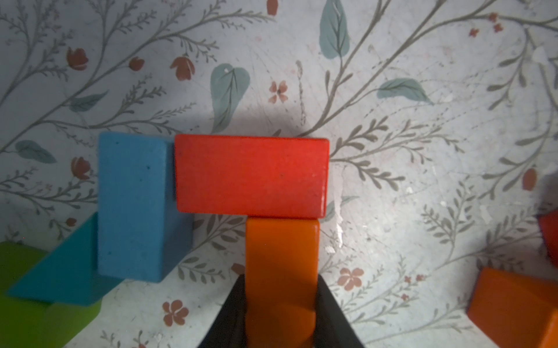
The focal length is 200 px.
Measure how far the orange wooden brick located at x=282, y=241 sits above or below the gripper's centerline in the wrist view.
=> Roughly 1.2 inches up.
How far sideways must you move the gripper to be aligned with the blue brick located at x=64, y=279?
=> 3.6 inches left.
